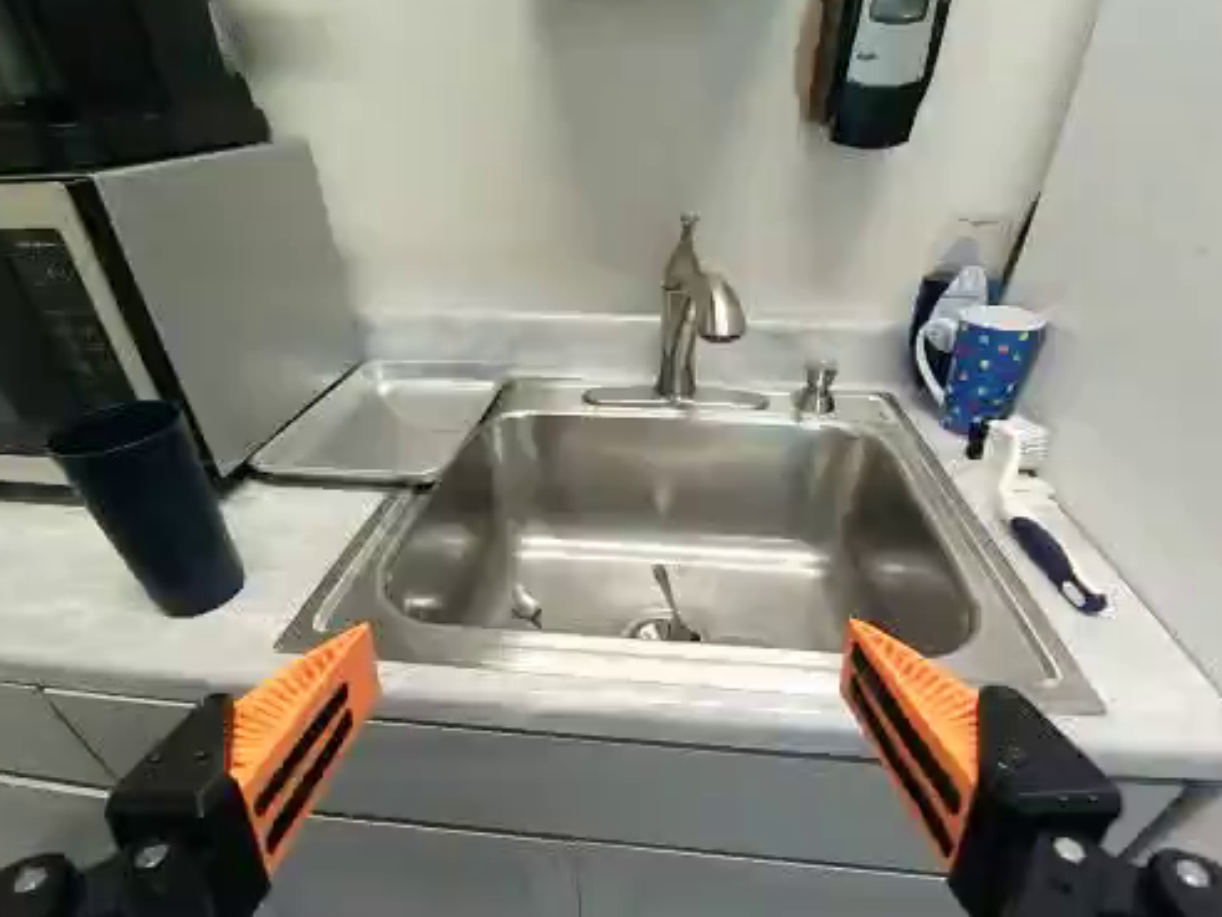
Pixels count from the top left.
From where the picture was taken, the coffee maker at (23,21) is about 48 cm away.
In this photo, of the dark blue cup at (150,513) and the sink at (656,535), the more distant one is the sink.
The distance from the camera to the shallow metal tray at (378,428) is 74 cm.
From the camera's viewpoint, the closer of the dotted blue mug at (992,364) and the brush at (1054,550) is the brush.
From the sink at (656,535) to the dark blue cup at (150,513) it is 57 cm.
